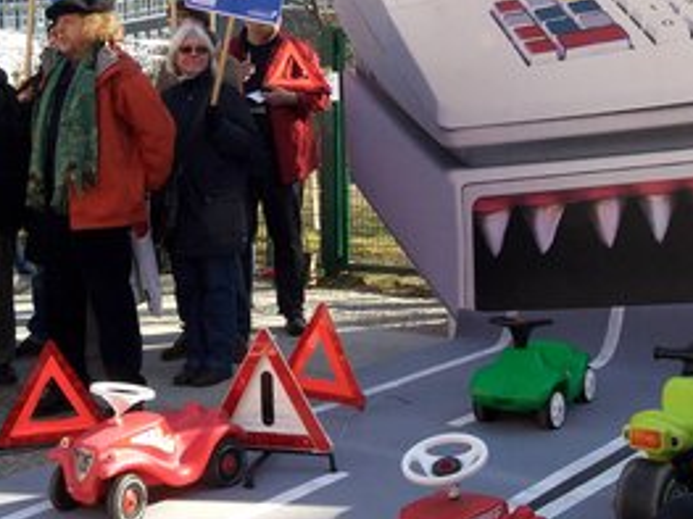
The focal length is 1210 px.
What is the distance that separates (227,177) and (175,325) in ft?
7.68

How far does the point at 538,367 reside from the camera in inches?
193

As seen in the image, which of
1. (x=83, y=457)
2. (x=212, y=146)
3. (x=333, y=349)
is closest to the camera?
(x=83, y=457)

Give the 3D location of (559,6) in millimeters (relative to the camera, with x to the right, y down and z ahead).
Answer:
(987, -1176, 5650)

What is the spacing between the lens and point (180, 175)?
620 centimetres

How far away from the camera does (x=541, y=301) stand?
6.10 m

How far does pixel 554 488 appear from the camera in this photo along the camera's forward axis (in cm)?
415

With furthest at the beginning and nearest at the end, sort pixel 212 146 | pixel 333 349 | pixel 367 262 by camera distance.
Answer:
pixel 367 262, pixel 212 146, pixel 333 349

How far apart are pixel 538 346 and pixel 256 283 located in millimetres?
5328

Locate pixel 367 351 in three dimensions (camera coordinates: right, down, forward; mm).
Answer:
(111, 502, 6659)

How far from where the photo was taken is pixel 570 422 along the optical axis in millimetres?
4924

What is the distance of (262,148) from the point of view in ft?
20.6

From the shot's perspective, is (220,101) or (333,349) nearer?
(333,349)

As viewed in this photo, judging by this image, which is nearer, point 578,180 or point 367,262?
point 578,180

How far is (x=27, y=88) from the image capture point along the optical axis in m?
6.60

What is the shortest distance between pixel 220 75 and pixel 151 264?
1.84 m

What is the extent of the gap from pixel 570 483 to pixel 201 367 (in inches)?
99.8

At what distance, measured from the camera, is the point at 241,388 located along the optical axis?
4.53 m

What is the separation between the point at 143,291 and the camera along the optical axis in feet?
26.9

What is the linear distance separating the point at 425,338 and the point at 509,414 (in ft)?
6.46

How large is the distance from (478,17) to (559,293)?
1.41 m

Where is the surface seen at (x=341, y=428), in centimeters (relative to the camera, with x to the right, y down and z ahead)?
(-3, 70, 508)
